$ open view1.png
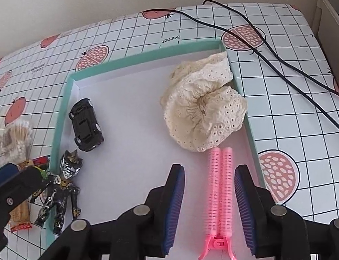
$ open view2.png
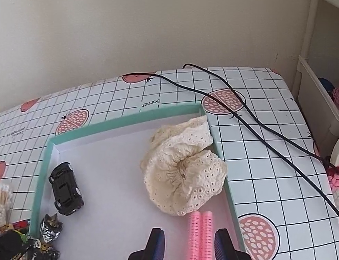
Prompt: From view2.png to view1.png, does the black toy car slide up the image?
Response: yes

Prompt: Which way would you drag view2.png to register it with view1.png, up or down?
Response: up

